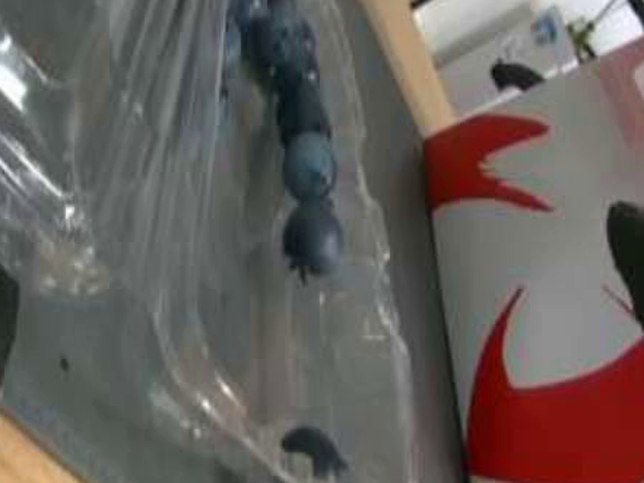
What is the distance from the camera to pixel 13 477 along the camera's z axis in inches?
4.77

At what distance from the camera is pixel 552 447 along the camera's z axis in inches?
16.08

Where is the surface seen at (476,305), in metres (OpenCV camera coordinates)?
(0.098, 0.031, 0.479)

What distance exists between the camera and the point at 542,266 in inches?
18.27

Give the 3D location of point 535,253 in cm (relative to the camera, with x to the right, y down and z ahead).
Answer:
(13.3, 0.5, 47.2)

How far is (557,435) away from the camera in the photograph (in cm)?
41.0

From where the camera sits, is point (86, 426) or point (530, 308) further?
point (530, 308)

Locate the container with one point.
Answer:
(281, 140)

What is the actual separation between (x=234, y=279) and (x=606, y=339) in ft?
0.92

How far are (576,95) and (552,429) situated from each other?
200mm

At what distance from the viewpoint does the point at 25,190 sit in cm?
13.3

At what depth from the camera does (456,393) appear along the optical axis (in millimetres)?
464

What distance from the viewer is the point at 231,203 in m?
0.23

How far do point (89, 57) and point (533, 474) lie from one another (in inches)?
13.09

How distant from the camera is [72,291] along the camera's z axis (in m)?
0.14

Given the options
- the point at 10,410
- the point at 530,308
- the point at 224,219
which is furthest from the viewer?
the point at 530,308

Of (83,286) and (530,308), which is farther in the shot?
(530,308)

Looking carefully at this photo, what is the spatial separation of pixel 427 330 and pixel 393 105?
160mm
